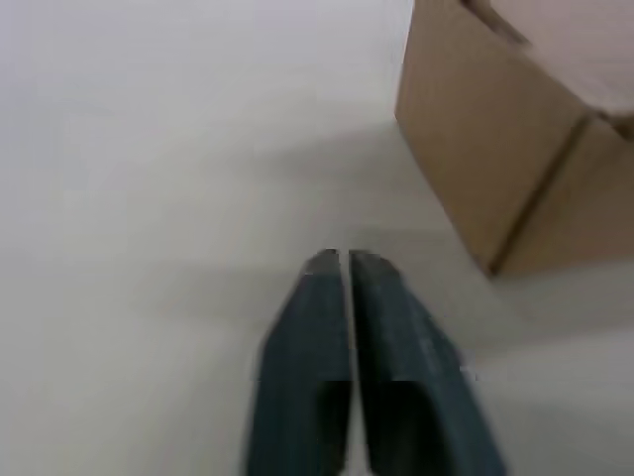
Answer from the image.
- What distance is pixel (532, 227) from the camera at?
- roughly 0.103 meters
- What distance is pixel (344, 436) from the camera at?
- roughly 0.065 meters
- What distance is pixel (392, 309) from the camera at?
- roughly 0.069 meters
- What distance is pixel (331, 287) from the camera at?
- roughly 0.075 meters
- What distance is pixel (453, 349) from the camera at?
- roughly 0.064 meters
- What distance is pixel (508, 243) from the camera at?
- roughly 0.112 meters
